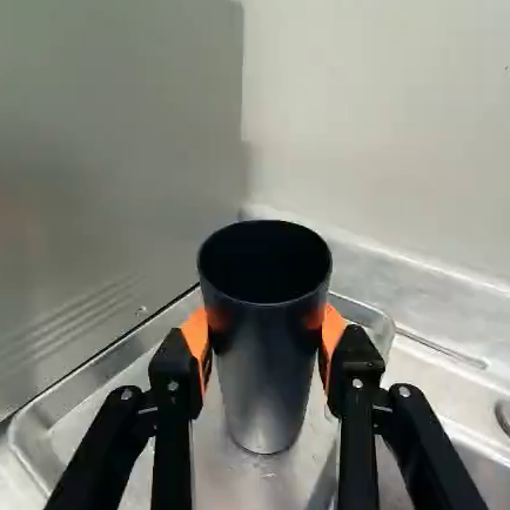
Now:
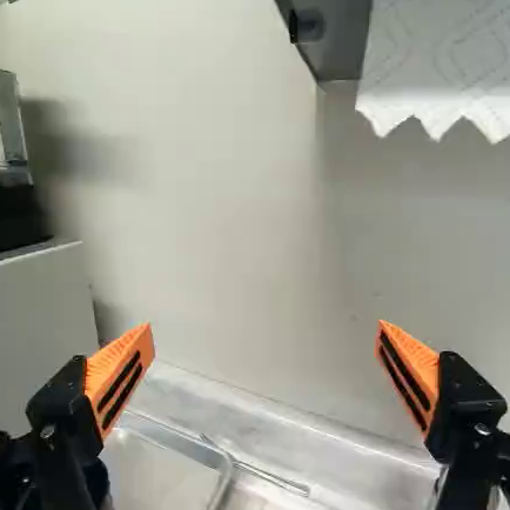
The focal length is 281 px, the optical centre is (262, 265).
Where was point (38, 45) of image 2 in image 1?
out of view
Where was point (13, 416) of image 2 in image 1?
[165, 221]
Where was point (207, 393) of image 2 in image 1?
[361, 245]
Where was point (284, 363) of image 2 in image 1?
[491, 204]
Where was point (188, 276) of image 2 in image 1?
[369, 77]
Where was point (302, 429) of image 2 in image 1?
[498, 291]
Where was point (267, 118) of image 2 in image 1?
out of view
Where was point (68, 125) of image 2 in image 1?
out of view
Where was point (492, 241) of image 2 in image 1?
out of view
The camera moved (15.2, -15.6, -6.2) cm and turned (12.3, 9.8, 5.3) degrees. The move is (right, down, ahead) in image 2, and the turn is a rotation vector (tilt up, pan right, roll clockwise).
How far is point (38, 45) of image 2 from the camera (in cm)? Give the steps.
Same point in image 1: out of view, so can't triangulate
Depth by eye ≈ 38.6 cm
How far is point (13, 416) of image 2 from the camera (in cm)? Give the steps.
Same point in image 1: (165, 221)
Lens distortion: small
Without the rotation = (165, 221) rotated by (-12.3, -9.8, -5.3) degrees = (107, 293)
Disparity in y = 293 − 416 = -123 px
Pixels from centre = 293 − 265 = 28 px
Depth = (focal length × move down − pixels from centre × move ahead) ÷ disparity = (281 × (-15.6) − 28 × (-6.2)) ÷ (-123) = (-4383.6 − (-173.6)) ÷ (-123) = -4210 ÷ (-123) = 34.2 cm
